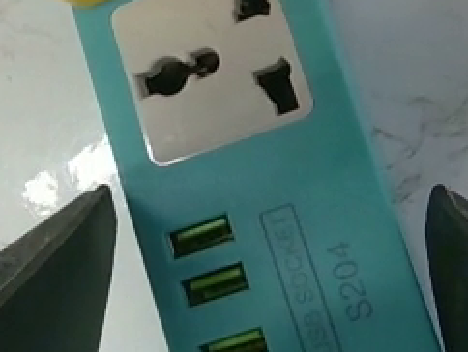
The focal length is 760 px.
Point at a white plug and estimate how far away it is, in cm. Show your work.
Pixel: (207, 43)
Opposite edges: (132, 86), (290, 33)
Apparent span = √((290 − 132)² + (86 − 33)²) = 167 px
Actual span ≈ 3.3 cm
Depth = focal length × actual span / apparent span = 760 × 3.3 / 167 = 15.0 cm
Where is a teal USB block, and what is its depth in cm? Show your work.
Pixel: (306, 349)
Opposite edges: (141, 251), (379, 172)
Apparent span = √((379 − 141)² + (251 − 172)²) = 251 px
Actual span ≈ 4.8 cm
Depth = focal length × actual span / apparent span = 760 × 4.8 / 251 = 14.5 cm
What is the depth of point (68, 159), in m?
0.184
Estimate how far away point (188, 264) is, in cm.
14.4
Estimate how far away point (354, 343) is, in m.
0.136
